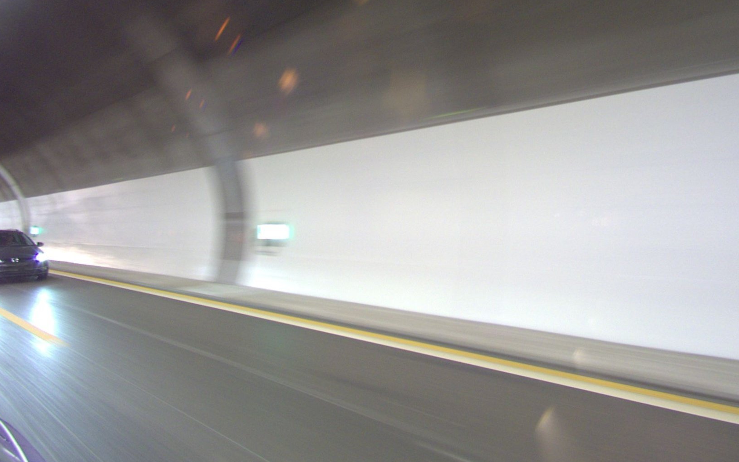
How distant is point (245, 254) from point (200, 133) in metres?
3.20

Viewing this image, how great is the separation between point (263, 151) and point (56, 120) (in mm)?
10448

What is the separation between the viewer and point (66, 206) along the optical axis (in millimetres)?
20287

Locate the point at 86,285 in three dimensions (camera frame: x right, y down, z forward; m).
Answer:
(-7.47, 1.38, 12.04)

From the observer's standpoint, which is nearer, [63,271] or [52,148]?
[63,271]

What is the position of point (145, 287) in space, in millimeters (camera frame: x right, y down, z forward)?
(-5501, 1336, 11187)

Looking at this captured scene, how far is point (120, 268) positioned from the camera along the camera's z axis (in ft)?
52.2

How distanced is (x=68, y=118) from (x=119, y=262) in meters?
5.03

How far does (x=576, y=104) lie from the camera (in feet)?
19.0

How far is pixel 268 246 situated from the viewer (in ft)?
34.7

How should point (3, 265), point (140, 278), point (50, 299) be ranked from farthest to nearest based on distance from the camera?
point (3, 265) → point (140, 278) → point (50, 299)

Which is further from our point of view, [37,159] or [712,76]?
[37,159]

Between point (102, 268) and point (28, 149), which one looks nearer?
point (102, 268)

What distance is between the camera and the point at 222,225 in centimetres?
1203

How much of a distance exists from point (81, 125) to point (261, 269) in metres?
9.34

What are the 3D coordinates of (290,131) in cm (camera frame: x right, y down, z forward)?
(-166, -203, 945)

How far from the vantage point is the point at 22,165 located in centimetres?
2166

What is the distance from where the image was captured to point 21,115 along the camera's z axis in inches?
669

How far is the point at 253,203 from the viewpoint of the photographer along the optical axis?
1095cm

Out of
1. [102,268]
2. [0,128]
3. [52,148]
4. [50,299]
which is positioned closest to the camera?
[50,299]

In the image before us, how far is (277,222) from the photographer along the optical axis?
10.4 m

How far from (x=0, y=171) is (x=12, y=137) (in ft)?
20.8

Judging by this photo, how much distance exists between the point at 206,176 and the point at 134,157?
398cm
